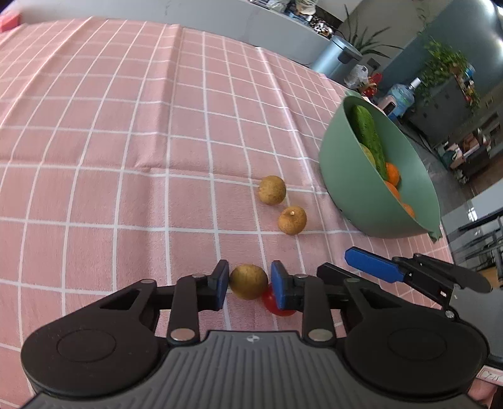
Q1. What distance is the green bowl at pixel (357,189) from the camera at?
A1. 20.8 centimeters.

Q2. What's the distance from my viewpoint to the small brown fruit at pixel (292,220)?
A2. 19.8 centimeters.

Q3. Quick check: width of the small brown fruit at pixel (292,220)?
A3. 2.5 centimeters.

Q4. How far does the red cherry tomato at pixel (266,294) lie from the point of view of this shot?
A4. 16.0 centimeters.

